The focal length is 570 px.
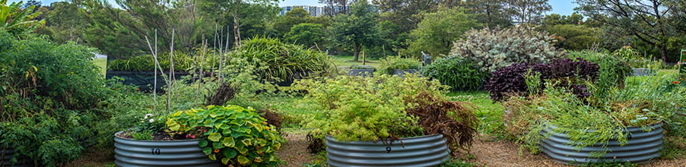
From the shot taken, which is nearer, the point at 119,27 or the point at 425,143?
the point at 425,143

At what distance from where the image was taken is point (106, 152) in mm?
5384

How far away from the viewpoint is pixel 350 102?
4.58 meters

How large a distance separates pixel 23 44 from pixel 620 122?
5.01 metres

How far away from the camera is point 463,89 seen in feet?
40.4

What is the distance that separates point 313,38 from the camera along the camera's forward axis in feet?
127

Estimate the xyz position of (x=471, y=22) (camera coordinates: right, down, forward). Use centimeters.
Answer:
(724, -346, 3185)

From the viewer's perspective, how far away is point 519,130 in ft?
18.4

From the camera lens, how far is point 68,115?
15.7 feet

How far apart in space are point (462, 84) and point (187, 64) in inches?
232

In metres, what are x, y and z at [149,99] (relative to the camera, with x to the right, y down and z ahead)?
(-2.06, 0.17, 6.07)

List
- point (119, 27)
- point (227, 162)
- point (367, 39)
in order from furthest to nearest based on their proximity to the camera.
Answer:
point (367, 39), point (119, 27), point (227, 162)

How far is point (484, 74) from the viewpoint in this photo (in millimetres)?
12181

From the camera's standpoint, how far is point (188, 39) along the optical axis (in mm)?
27261

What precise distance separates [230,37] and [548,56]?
2626 centimetres

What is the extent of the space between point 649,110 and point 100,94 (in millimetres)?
5175

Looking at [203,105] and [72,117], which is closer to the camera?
[72,117]

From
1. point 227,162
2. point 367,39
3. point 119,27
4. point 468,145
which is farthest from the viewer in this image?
point 367,39

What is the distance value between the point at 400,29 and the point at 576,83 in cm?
3778

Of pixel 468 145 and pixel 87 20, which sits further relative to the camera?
pixel 87 20

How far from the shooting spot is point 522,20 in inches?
1679

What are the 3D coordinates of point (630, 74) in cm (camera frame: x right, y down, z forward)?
(591, -20, 1153)

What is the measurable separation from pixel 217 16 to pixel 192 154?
1199 inches
